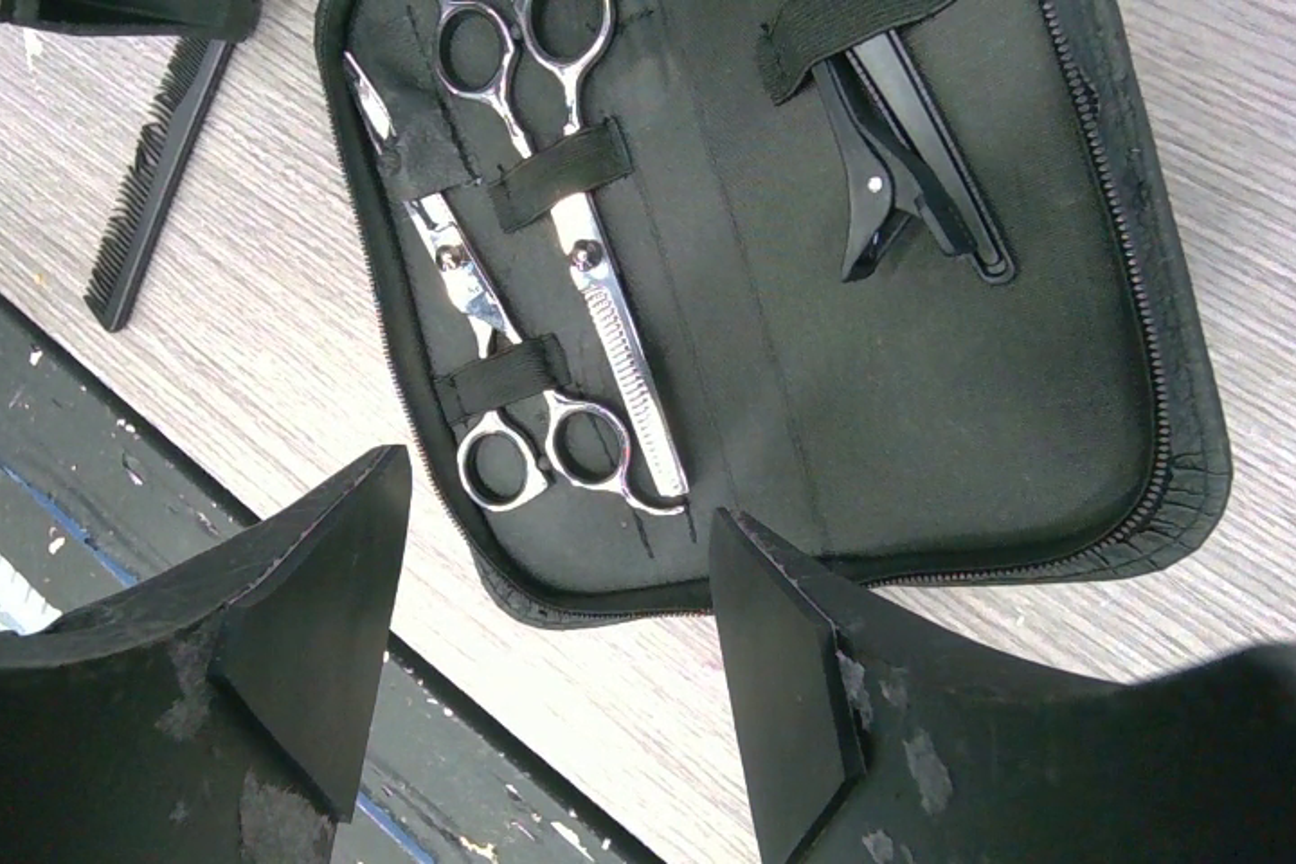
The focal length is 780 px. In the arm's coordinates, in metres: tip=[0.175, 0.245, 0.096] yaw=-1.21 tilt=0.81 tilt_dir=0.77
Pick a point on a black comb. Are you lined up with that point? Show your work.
Black comb: at (198, 62)
Going straight down, the gripper lands at: (661, 456)
Error right in the image ≈ -0.164 m
Error up in the image ≈ 0.125 m
Image right, in the arm's axes = (cos(yaw), sin(yaw)) = (cos(-1.21), sin(-1.21)) = (0.353, -0.936)
Image up, in the arm's axes = (-sin(yaw), cos(yaw)) = (0.936, 0.353)
Move = error right × image right + error up × image up = -0.164 × (0.353, -0.936) + 0.125 × (0.936, 0.353) = (0.059, 0.198) m
Target = tip + move = (0.175, 0.245) + (0.059, 0.198) = (0.234, 0.443) m
Distance to move = √(0.059² + 0.198²) = 0.207 m
Lined up (within 0.02 m)? 0.207 ≥ 0.02, so no
